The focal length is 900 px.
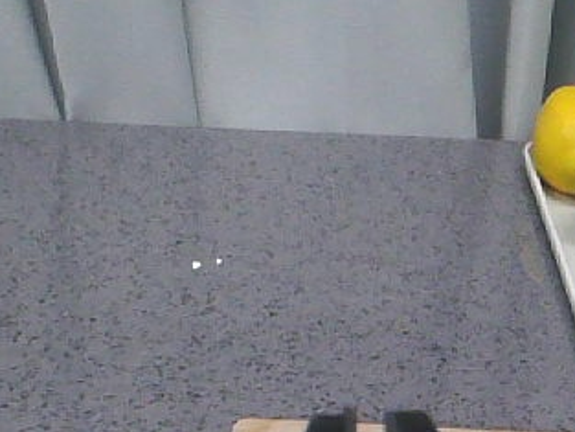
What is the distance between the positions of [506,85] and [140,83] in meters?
0.248

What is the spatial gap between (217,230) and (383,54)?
18.2cm

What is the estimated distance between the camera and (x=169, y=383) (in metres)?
0.383

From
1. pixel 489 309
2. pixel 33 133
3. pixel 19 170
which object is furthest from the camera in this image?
pixel 33 133

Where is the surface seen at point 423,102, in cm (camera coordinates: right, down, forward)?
(9.3, -7.8, 61.2)

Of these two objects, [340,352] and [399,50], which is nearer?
[340,352]

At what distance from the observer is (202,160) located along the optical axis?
1.914 feet

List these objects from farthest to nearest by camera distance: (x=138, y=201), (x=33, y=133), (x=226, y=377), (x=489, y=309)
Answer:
(x=33, y=133)
(x=138, y=201)
(x=489, y=309)
(x=226, y=377)

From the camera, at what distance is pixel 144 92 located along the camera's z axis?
0.622 m

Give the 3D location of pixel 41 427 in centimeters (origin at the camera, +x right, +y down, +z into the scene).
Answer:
(-9.6, 8.3, 35.9)

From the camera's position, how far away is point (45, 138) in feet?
2.009

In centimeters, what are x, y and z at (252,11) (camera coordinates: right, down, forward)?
(-2.2, -13.2, 59.7)

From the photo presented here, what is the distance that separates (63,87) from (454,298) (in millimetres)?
319

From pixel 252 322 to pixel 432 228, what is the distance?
0.135 m

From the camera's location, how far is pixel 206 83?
0.625 metres

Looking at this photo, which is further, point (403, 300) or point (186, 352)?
point (403, 300)

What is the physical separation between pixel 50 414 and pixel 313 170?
0.259m

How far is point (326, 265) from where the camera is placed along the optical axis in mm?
469

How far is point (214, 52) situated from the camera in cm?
61.3

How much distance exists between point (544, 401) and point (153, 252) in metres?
0.218

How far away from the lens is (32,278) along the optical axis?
1.503ft

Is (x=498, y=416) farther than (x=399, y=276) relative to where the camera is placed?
No

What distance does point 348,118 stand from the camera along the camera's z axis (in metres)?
0.623
